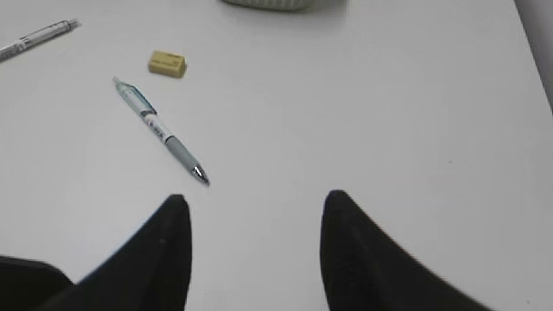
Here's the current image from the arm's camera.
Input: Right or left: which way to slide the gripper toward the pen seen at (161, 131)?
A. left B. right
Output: A.
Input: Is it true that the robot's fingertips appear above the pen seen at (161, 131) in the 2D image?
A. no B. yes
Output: A.
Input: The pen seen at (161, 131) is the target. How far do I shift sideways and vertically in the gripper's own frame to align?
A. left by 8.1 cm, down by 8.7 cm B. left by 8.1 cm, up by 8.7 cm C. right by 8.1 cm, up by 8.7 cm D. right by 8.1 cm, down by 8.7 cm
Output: A.
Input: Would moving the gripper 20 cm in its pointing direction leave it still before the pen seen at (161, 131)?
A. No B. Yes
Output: B.
